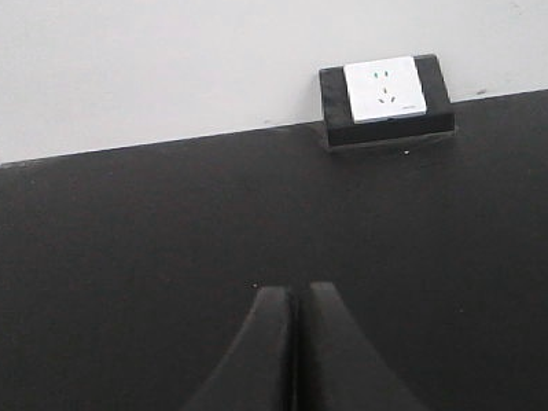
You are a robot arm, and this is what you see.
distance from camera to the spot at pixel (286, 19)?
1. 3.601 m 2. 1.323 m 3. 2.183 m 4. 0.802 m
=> 4. 0.802 m
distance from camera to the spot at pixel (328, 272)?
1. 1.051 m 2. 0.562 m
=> 2. 0.562 m
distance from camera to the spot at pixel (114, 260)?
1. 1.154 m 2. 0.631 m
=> 2. 0.631 m
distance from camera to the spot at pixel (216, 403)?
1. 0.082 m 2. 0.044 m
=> 1. 0.082 m
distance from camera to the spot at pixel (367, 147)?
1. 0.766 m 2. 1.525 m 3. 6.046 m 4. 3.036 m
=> 1. 0.766 m
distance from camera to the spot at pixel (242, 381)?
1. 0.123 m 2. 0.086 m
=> 2. 0.086 m
